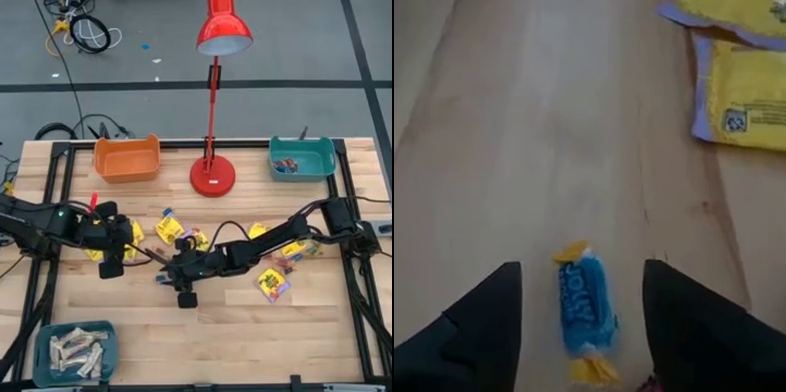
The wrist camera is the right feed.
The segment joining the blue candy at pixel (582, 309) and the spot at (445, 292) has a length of 0.047 m.
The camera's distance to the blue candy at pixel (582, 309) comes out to 0.127 m.
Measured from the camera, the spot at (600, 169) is 0.177 m away.
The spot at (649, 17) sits 0.252 m from the camera.
